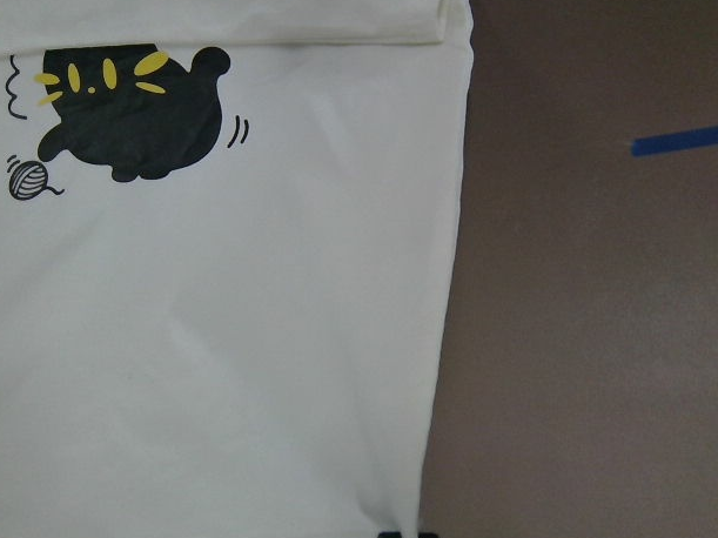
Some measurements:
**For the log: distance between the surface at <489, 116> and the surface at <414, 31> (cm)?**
About 6.3 centimetres

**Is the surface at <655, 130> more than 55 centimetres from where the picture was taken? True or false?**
False

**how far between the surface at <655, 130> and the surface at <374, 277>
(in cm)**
About 17.0 centimetres

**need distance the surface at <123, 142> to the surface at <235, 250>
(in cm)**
About 9.8 centimetres

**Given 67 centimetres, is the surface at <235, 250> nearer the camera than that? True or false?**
True

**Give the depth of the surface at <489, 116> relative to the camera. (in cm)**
About 30.6 centimetres

